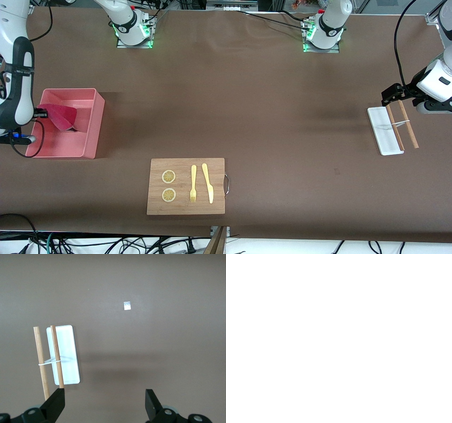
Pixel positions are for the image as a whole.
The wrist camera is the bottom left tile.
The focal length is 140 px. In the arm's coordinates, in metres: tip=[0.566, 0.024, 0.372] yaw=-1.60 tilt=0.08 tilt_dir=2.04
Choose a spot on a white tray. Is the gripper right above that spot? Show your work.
White tray: pixel (67, 356)
Going straight down, the gripper lands at: (118, 343)
Offset right in the picture ~ -0.205 m
Offset up in the picture ~ -0.048 m
Picture right, in the arm's axes = (cos(yaw), sin(yaw)) = (cos(-1.60), sin(-1.60)) = (-0.029, -1.000)
Picture up, in the arm's axes = (-sin(yaw), cos(yaw)) = (1.000, -0.029)
Move = offset right * picture right + offset up * picture up = -0.205 * (-0.029, -1.000) + (-0.048) * (1.000, -0.029) = (-0.042, 0.206) m
Goal = tip + move = (0.566, 0.024) + (-0.042, 0.206) = (0.524, 0.230) m
Length of the move = sqrt((-0.042)**2 + 0.206**2) = 0.210 m
Lined up (within 0.02 m)? 0.210 >= 0.02, so no
